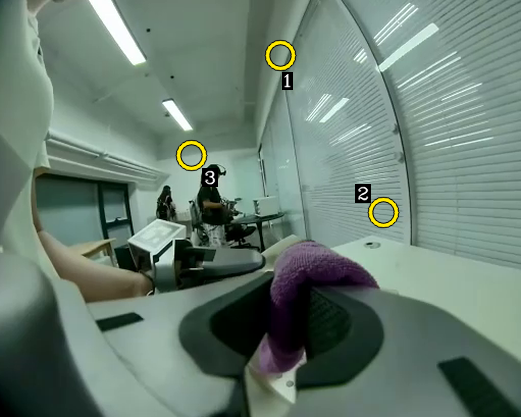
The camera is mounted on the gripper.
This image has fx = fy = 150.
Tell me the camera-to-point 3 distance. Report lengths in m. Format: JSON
{"estimate_m": 4.29}
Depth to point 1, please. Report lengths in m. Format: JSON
{"estimate_m": 1.24}
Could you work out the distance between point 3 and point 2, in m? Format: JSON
{"estimate_m": 4.83}
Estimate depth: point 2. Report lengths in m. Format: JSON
{"estimate_m": 0.54}
